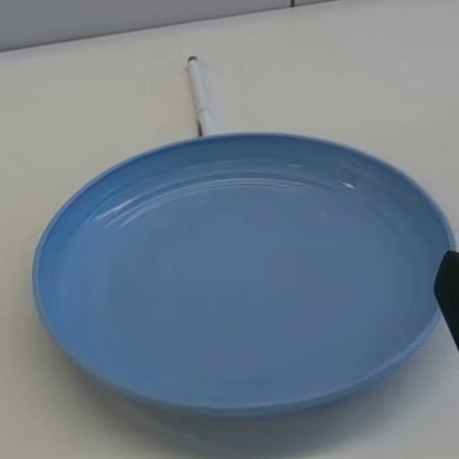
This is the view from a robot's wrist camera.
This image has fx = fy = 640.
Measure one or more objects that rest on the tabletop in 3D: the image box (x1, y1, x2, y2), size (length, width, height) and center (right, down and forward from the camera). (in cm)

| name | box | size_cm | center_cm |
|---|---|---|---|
| blue plate | [33, 134, 454, 416] | [19.0, 18.7, 2.6] | [0.5, 1.6, 32.7] |

